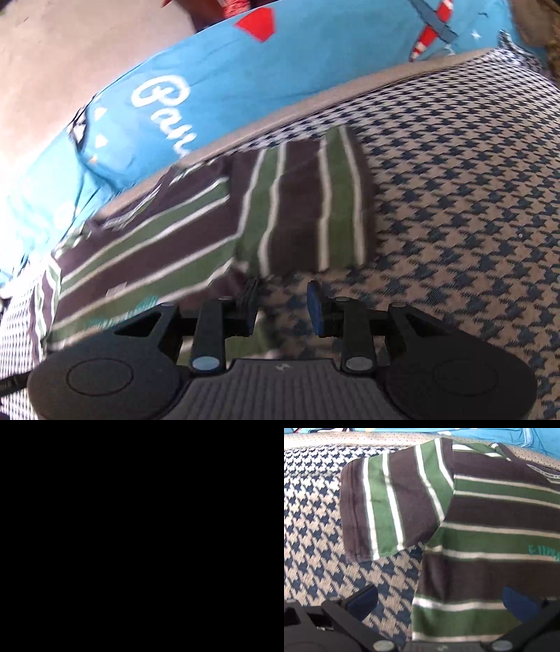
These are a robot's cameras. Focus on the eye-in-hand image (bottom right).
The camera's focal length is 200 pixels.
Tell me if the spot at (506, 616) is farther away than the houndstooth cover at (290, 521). No
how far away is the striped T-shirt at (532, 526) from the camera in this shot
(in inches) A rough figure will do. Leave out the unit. 8
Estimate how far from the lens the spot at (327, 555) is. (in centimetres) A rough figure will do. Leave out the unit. 20
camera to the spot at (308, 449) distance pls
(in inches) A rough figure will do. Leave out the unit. 13
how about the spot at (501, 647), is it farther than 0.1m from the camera No
